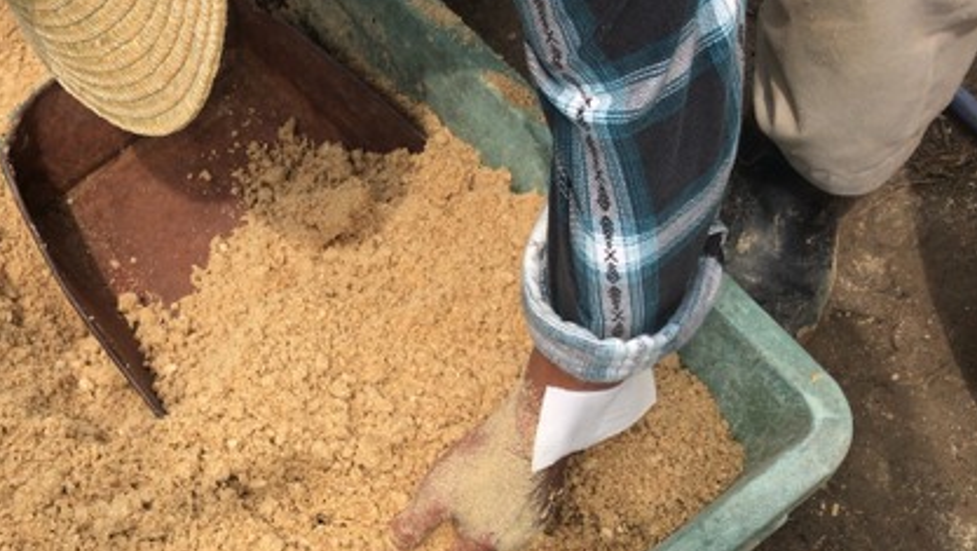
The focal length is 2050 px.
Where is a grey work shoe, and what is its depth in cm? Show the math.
Pixel: (781, 235)
Edges: (748, 118), (807, 334)
Span in the image = √((807 - 748)² + (334 - 118)²) = 224 px
True span ≈ 16.7 cm
Depth = focal length × true span / span in the image = 2050 × 16.7 / 224 = 152.8 cm
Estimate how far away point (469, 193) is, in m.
1.430
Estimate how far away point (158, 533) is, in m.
1.345
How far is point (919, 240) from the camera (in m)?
1.619
